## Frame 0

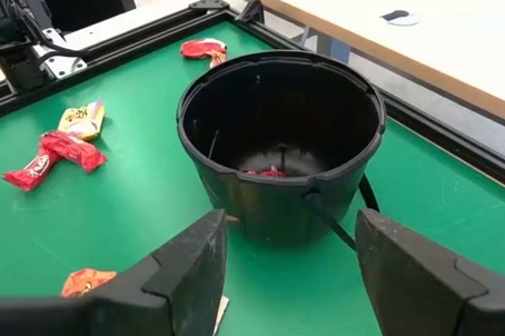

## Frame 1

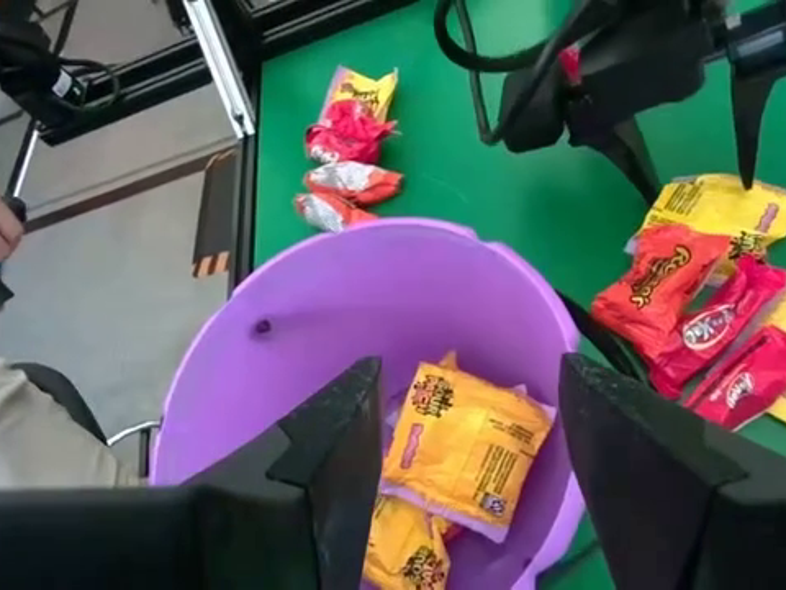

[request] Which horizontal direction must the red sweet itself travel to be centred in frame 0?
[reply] Right.
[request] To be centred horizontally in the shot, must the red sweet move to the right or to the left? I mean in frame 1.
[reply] Left.
